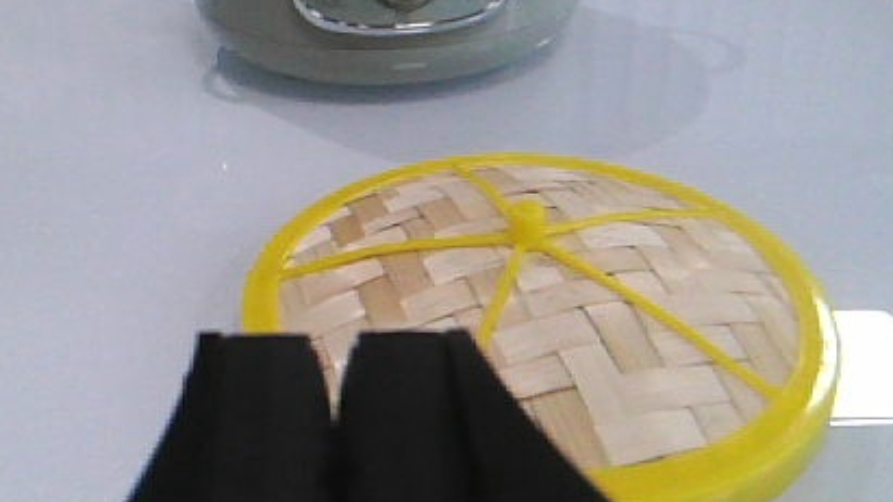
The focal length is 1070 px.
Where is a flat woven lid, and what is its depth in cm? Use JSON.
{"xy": [559, 311], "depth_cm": 36.8}
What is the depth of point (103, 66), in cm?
68.2
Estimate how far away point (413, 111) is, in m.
0.602
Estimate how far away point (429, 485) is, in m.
0.091
